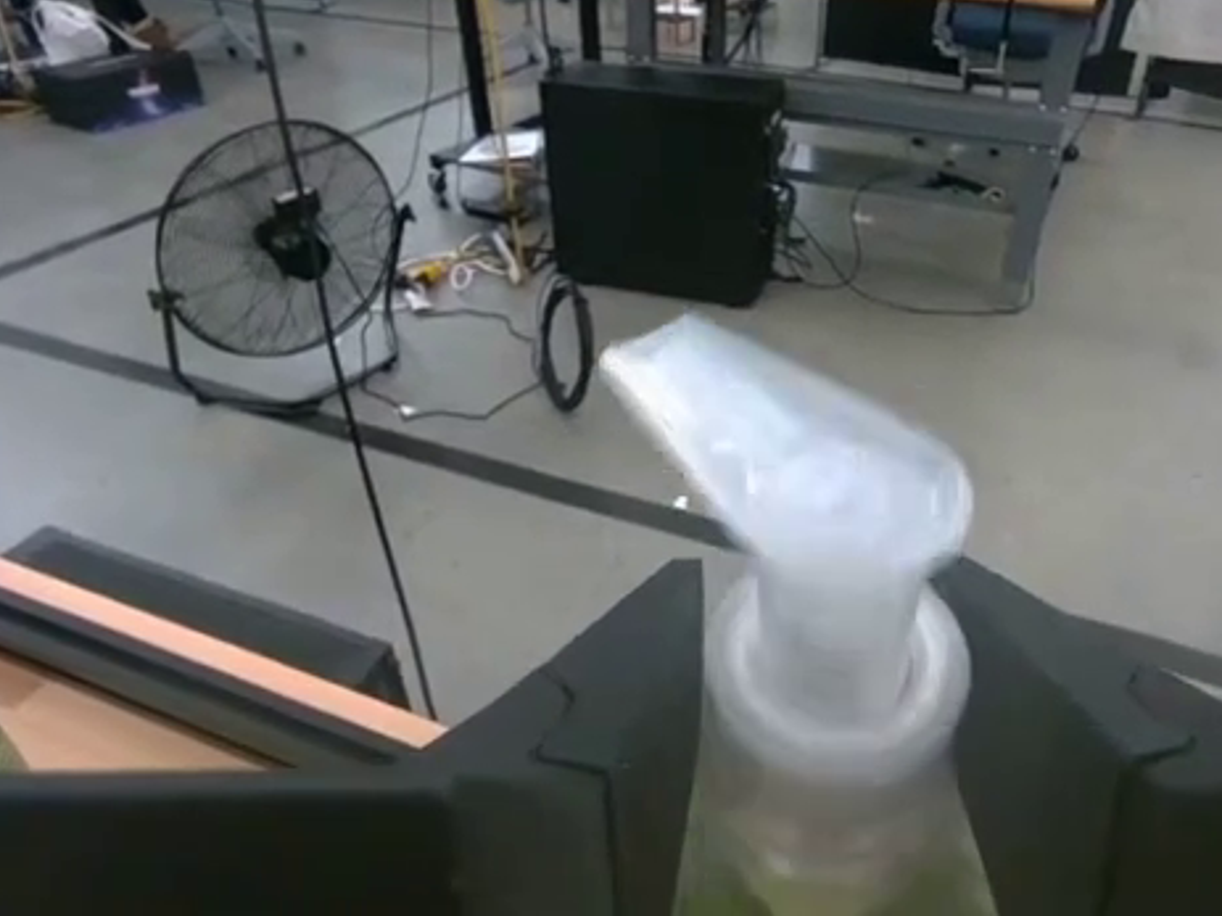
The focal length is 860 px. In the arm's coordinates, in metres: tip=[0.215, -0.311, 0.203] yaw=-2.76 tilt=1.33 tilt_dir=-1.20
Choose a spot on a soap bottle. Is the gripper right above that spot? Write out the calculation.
Soap bottle: pixel (827, 809)
Spot straight below the gripper: (822, 591)
Gap right in the image ≈ -0.001 m
Gap up in the image ≈ -0.030 m
Image right, in the arm's axes = (cos(yaw), sin(yaw)) = (cos(-2.76), sin(-2.76)) = (-0.928, -0.372)
Image up, in the arm's axes = (-sin(yaw), cos(yaw)) = (0.372, -0.928)
Move = gap right × image right + gap up × image up = -0.001 × (-0.928, -0.372) + (-0.030) × (0.372, -0.928) = (-0.010, 0.028) m
New position = tip + move = (0.215, -0.311) + (-0.010, 0.028) = (0.205, -0.283) m
Distance to move = √((-0.010)² + 0.028²) = 0.030 m
Lined up (within 0.02 m)? 0.030 ≥ 0.02, so no
